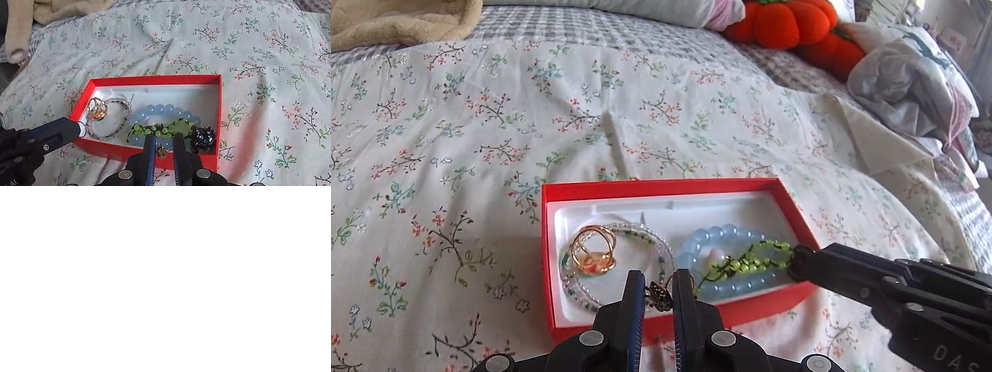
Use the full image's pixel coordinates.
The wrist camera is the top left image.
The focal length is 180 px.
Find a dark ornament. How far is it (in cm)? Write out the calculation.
Location: (204, 138)
Opposite edges: (190, 139), (216, 139)
Size in pixels = 216 - 190 = 26 px
Real size ~ 2.1 cm
Distance from the camera = focal length * real size / size in pixels = 180 * 2.1 / 26 = 14.5 cm
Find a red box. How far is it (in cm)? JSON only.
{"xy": [153, 80], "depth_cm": 21.3}
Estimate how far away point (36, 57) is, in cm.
55.6
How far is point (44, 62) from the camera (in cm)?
48.2
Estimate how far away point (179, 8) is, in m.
0.390
